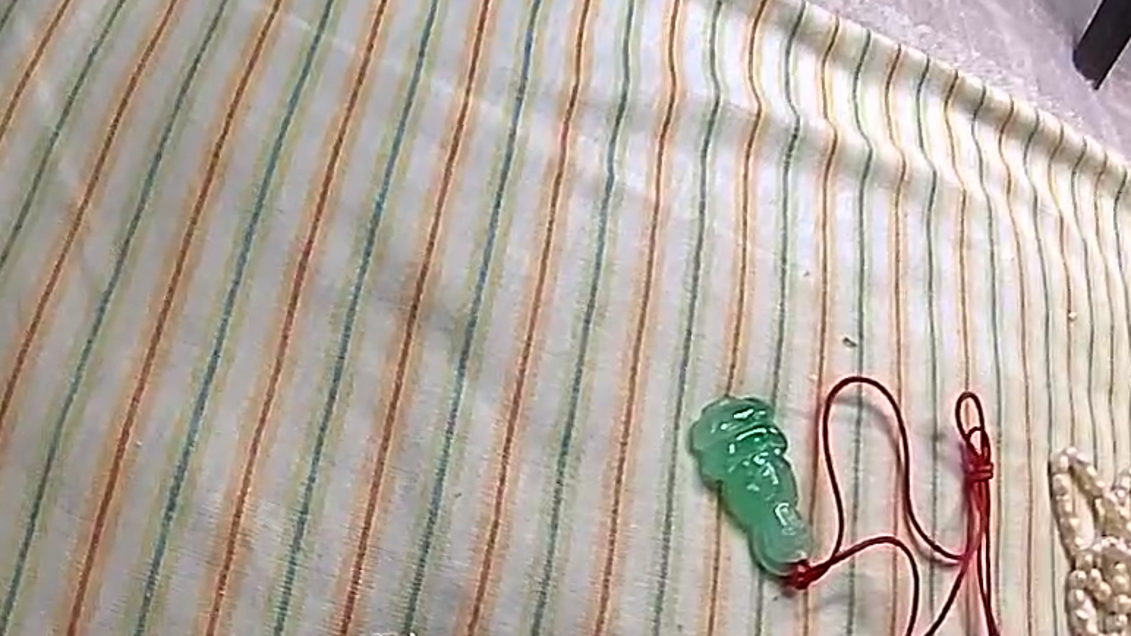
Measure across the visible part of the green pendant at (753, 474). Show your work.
Physical span: about 3.1 cm
Opposite edges: (717, 401), (798, 564)
Span in the image = sqrt((798 - 717)^2 + (564 - 401)^2) = 182 px
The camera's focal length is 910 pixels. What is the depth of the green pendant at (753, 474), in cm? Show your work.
Distance = focal length * physical span / span in the image = 910 * 3.1 / 182 = 15.5 cm
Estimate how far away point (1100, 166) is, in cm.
19.8
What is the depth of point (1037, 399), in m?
0.169
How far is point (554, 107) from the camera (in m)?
0.155
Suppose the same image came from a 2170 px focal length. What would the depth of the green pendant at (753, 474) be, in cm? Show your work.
Distance = focal length * physical span / span in the image = 2170 * 3.1 / 182 = 37.0 cm
